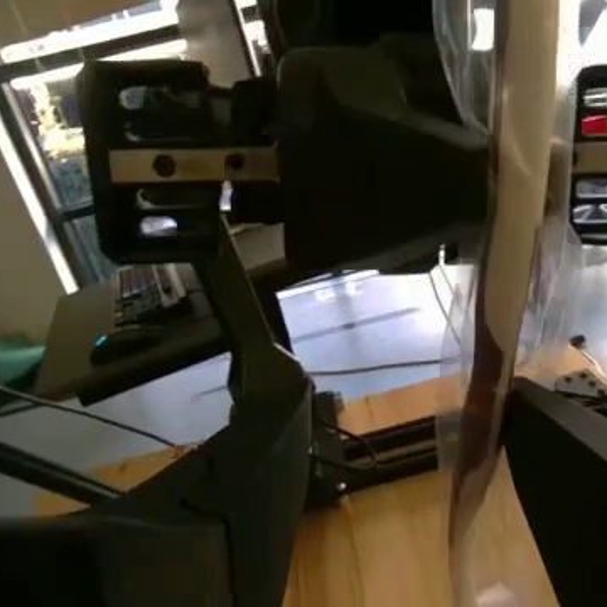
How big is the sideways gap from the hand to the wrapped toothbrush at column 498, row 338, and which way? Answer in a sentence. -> Measured sideways from the fingers, the position of the wrapped toothbrush at column 498, row 338 is 13 mm right.
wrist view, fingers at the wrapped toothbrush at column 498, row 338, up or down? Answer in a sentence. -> Going by the hand-eye camera, the hand must shift toward the wrapped toothbrush at column 498, row 338 up.
